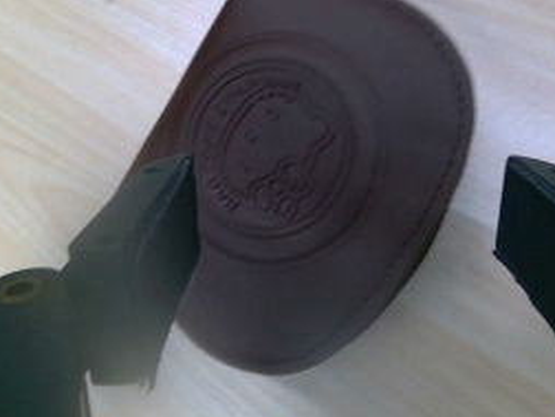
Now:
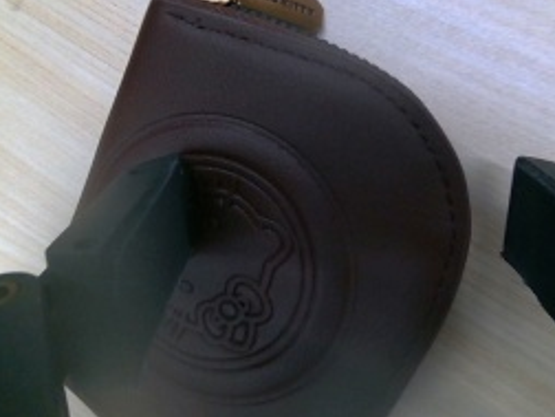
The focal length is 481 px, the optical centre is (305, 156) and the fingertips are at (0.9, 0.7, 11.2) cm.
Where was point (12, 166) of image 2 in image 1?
[88, 118]
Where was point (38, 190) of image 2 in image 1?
[108, 136]
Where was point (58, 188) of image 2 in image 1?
[126, 133]
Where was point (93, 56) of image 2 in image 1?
[165, 31]
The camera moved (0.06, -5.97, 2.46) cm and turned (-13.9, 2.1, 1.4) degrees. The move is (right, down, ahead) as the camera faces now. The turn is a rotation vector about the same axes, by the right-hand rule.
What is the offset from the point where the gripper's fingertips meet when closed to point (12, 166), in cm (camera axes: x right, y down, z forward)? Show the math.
In image 1: (88, 118)
Lens distortion: small
With the camera's turn undone = (88, 118) rotated by (13.9, -2.1, -1.4) degrees = (52, 0)
Parallax in y = 0 - 166 = -166 px
Pixels from centre = 0 - 156 = -156 px
Depth = (focal length * move down - pixels from centre * move ahead) / parallax = (481 * (-5.97) - (-156) * 2.46) / (-166) = (-2871.57 - (-383.76)) / (-166) = -2487.81 / (-166) = 15.0 cm
Right of the camera = (x - centre x) * depth / focal length = (12 - 305) * 15.0 / 481 = -9.1 cm
Down from the camera = (y - centre y) * depth / focal length = (166 - 156) * 15.0 / 481 = 0.3 cm
From the fingertips = (right, down, depth) - fingertips = (-9.1, 0.3, 15.0) - (0.9, 0.7, 11.2) = (-10.0, -0.4, 3.8) cm
If I closed now, would that point be between the fingertips? no
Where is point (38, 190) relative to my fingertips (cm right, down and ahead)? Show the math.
In image 1: (108, 136)
Lens distortion: small
With the camera's turn undone = (108, 136) rotated by (13.9, -2.1, -1.4) degrees = (77, 20)
Parallax in y = 20 - 190 = -170 px
Pixels from centre = 20 - 156 = -136 px
Depth = (focal length * move down - pixels from centre * move ahead) / parallax = (481 * (-5.97) - (-136) * 2.46) / (-170) = (-2871.57 - (-334.56)) / (-170) = -2537.01 / (-170) = 14.9 cm
Right of the camera = (x - centre x) * depth / focal length = (38 - 305) * 14.9 / 481 = -8.3 cm
Down from the camera = (y - centre y) * depth / focal length = (190 - 156) * 14.9 / 481 = 1.1 cm
From the fingertips = (right, down, depth) - fingertips = (-8.3, 1.1, 14.9) - (0.9, 0.7, 11.2) = (-9.2, 0.4, 3.7) cm
If I closed now, would that point be between the fingertips? no
